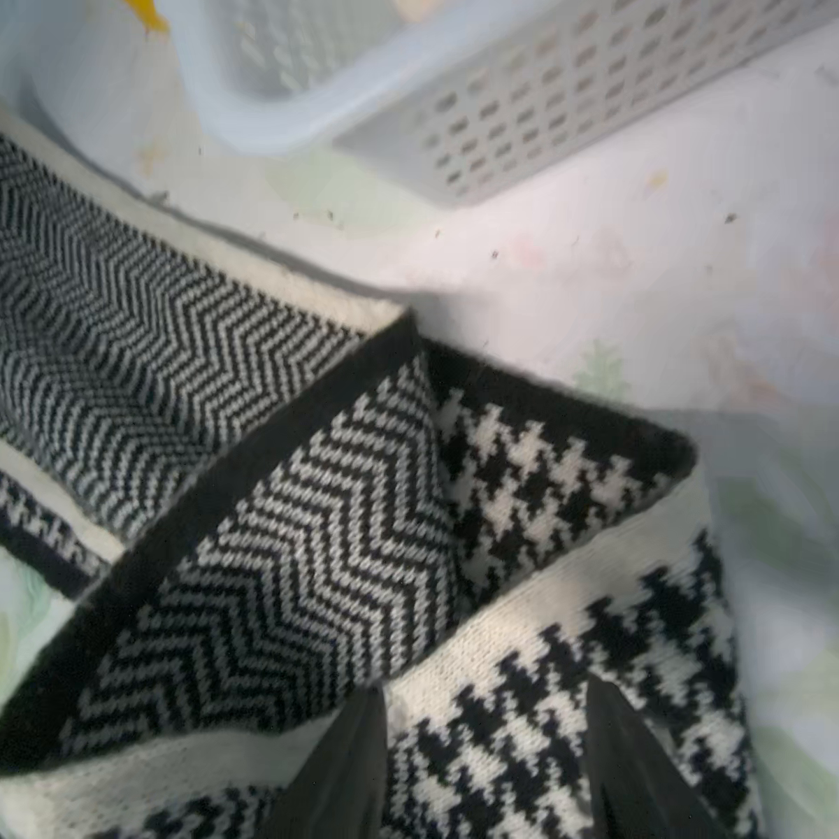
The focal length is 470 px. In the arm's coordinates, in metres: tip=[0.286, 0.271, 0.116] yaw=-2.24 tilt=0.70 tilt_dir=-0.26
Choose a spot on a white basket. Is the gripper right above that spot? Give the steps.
White basket: pixel (473, 94)
Where the gripper would land: (532, 631)
Gap right in the picture: about -0.008 m
Gap up in the picture: about 0.150 m
Picture right, in the arm's axes = (cos(yaw), sin(yaw)) = (cos(-2.24), sin(-2.24)) = (-0.620, -0.784)
Picture up, in the arm's axes = (-sin(yaw), cos(yaw)) = (0.784, -0.620)
Move = gap right * picture right + gap up * picture up = -0.008 * (-0.620, -0.784) + 0.150 * (0.784, -0.620) = (0.123, -0.087) m
Goal = tip + move = (0.286, 0.271) + (0.123, -0.087) = (0.409, 0.184) m
Length of the move = sqrt(0.123^2 + (-0.087)^2) = 0.151 m
Lined up (within 0.02 m)? 0.151 >= 0.02, so no
